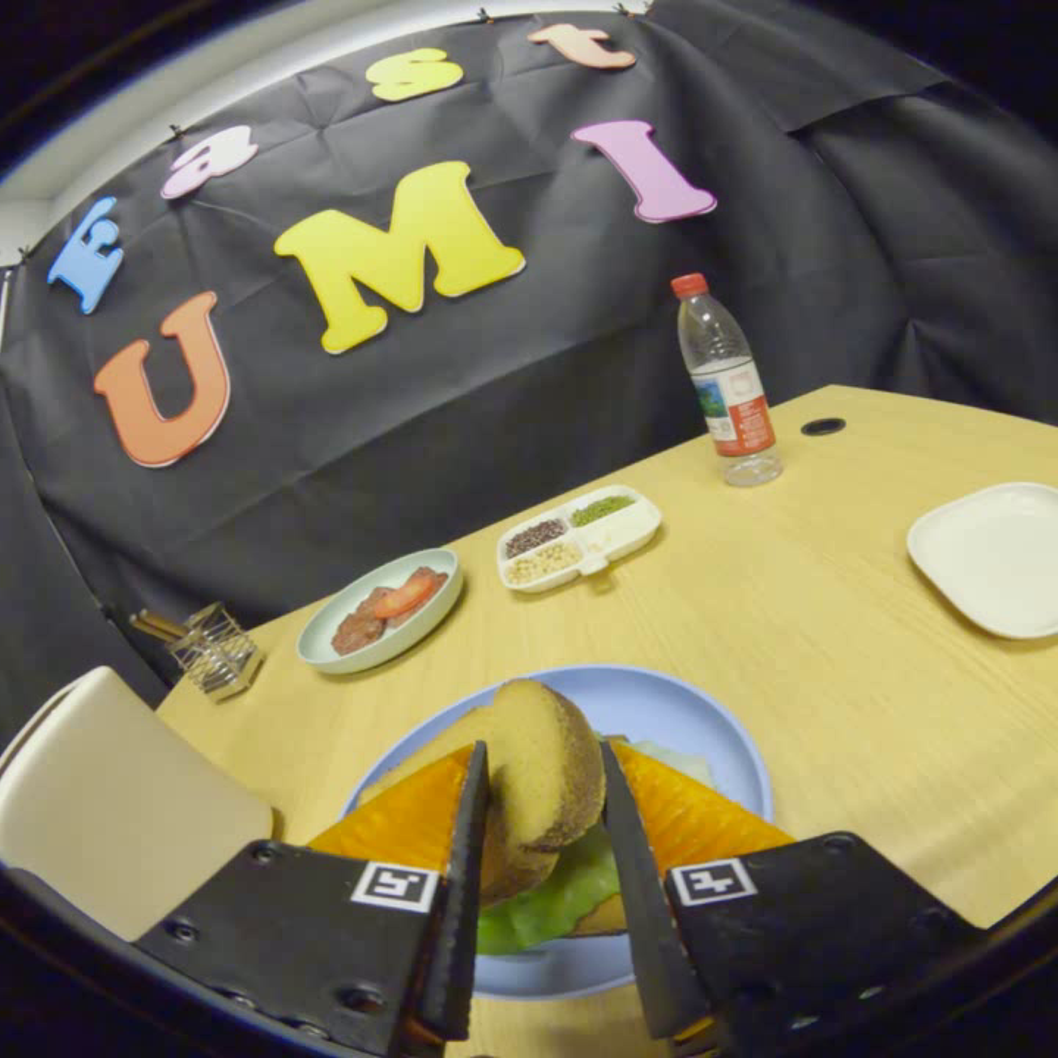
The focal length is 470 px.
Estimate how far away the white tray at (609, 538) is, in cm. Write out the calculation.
Real size: about 17.2 cm
Edges: (499, 575), (651, 504)
Size in pixels = sqrt((651 - 499)^2 + (575 - 504)^2) = 168 px
Depth = focal length * real size / size in pixels = 470 * 17.2 / 168 = 48.1 cm
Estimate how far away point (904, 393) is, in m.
0.759
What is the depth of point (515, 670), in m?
0.312
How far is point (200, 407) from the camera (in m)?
0.618
